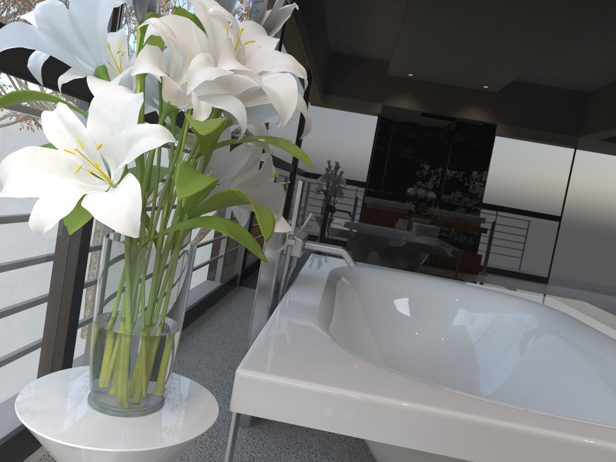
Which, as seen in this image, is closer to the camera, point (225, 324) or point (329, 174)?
point (225, 324)

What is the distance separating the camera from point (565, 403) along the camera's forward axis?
1943mm

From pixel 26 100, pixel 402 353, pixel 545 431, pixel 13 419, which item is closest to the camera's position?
pixel 26 100

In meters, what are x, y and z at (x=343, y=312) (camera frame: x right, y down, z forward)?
(0.15, 0.35, 2.16)

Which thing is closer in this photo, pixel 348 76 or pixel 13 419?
pixel 13 419

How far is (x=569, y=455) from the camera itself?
0.97 meters

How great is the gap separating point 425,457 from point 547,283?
3131 mm

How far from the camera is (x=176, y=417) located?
32.7 inches

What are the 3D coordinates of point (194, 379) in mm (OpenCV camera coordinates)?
(-470, 636, 2209)

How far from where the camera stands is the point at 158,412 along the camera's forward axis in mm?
836

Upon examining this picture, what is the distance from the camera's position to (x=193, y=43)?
72 centimetres

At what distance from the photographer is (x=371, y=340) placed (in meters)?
2.55

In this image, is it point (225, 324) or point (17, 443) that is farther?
point (225, 324)

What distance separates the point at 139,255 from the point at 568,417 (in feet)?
2.91

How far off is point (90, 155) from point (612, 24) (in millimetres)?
4248

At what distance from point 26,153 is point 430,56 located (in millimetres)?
3740

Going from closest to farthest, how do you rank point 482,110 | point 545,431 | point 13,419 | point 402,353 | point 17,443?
point 545,431
point 17,443
point 402,353
point 13,419
point 482,110

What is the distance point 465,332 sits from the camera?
2657 mm

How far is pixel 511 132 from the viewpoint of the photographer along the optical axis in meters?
3.96

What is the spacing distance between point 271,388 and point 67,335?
2.65 ft

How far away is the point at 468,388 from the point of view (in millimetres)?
2475

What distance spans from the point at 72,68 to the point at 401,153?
3.45 meters

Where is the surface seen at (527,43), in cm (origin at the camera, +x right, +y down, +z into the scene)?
(161, -134, 391)
